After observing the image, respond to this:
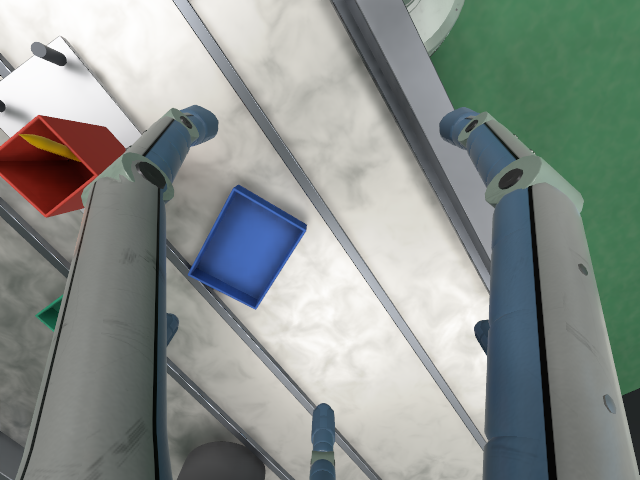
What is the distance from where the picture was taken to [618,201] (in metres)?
1.28

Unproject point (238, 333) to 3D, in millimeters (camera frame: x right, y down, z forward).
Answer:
(-142, 163, 525)

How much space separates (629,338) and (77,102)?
228.9cm

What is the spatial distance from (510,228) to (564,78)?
4.915 feet

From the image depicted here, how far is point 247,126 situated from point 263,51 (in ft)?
0.31

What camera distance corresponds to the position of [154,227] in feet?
0.20

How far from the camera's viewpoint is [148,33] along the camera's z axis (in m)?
0.39

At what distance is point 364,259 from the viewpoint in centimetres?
49.3

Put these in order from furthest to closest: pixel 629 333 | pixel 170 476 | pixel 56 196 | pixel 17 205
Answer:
pixel 629 333 → pixel 17 205 → pixel 56 196 → pixel 170 476

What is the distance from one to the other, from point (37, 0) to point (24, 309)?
46.9cm

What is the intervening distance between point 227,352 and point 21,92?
0.48 m

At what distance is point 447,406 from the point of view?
0.60 meters

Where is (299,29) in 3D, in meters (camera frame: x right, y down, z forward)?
(-0.026, -0.268, 0.384)

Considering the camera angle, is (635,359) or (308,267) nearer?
(308,267)

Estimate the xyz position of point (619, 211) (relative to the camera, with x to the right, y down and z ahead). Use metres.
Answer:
(1.285, -0.122, 1.295)

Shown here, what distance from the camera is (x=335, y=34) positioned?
1.267ft

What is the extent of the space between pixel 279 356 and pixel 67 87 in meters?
0.51

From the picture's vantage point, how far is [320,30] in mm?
385

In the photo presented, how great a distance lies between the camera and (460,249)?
488 millimetres

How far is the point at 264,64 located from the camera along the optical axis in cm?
39.7

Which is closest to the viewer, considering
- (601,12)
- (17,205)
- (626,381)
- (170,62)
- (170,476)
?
(170,476)

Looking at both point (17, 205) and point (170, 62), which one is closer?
point (170, 62)

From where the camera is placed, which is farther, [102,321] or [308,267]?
[308,267]
